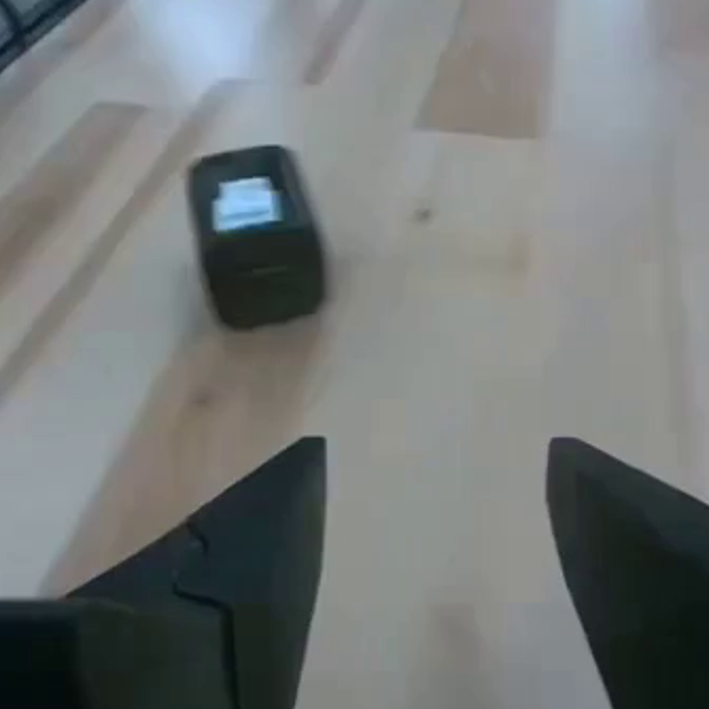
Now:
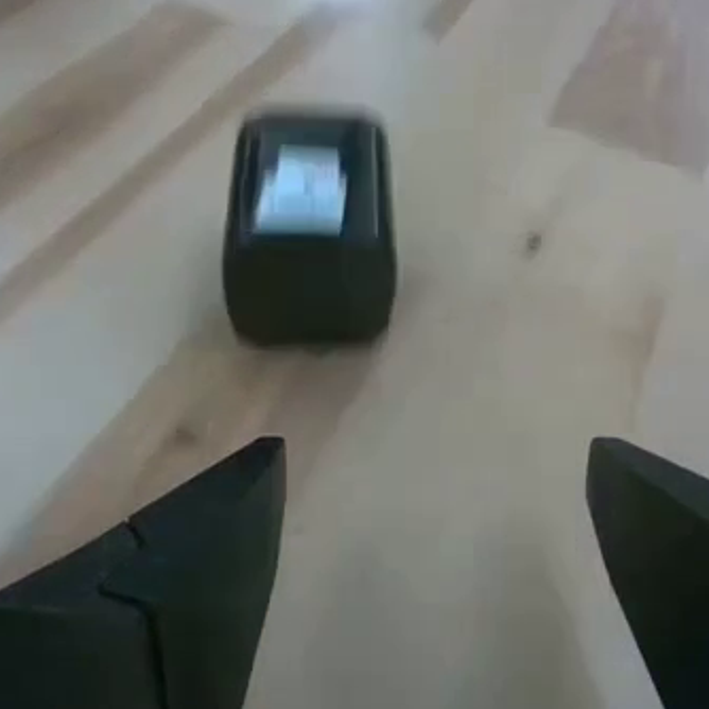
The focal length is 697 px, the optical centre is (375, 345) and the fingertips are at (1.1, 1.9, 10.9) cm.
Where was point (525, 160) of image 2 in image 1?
[403, 158]
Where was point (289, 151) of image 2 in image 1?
[227, 184]
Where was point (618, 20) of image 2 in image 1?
[456, 43]
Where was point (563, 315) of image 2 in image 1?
[456, 261]
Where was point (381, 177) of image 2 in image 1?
[299, 187]
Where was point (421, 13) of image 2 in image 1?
[300, 70]
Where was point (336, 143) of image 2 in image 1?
[262, 172]
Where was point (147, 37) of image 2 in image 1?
[87, 133]
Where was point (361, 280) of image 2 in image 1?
[303, 258]
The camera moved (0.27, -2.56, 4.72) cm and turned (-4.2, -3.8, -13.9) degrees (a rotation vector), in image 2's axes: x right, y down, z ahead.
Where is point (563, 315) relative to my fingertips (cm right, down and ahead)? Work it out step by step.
In image 1: (456, 261)
Lens distortion: small
Corrected for the turn = (456, 261) rotated by (4.2, 3.8, 13.9) degrees = (529, 236)
Shift in y = 236 - 315 = -79 px
Pixels from centre = 236 - 345 = -109 px
Depth = (focal length * move down - pixels from centre * move ahead) / shift = (697 * (-2.56) - (-109) * 4.72) / (-79) = (-1784.32 - (-514.48)) / (-79) = -1269.84 / (-79) = 16.1 cm
Right of the camera = (x - centre x) * depth / focal length = (563 - 375) * 16.1 / 697 = 4.3 cm
Down from the camera = (y - centre y) * depth / focal length = (315 - 345) * 16.1 / 697 = -0.7 cm
From the fingertips = (right, down, depth) - fingertips = (4.3, -0.7, 16.1) - (1.1, 1.9, 10.9) = (3.2, -2.6, 5.2) cm
Would closing now pinch that exact spot? no
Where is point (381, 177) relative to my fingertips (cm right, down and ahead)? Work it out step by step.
In image 1: (299, 187)
Lens distortion: small
Corrected for the turn = (299, 187) rotated by (4.2, 3.8, 13.9) degrees = (391, 125)
Shift in y = 125 - 177 = -52 px
Pixels from centre = 125 - 345 = -220 px
Depth = (focal length * move down - pixels from centre * move ahead) / shift = (697 * (-2.56) - (-220) * 4.72) / (-52) = (-1784.32 - (-1038.4)) / (-52) = -745.92 / (-52) = 14.3 cm
Right of the camera = (x - centre x) * depth / focal length = (381 - 375) * 14.3 / 697 = 0.1 cm
Down from the camera = (y - centre y) * depth / focal length = (177 - 345) * 14.3 / 697 = -3.4 cm
From the fingertips = (right, down, depth) - fingertips = (0.1, -3.4, 14.3) - (1.1, 1.9, 10.9) = (-1.0, -5.3, 3.4) cm
Would closing now pinch that exact spot? no
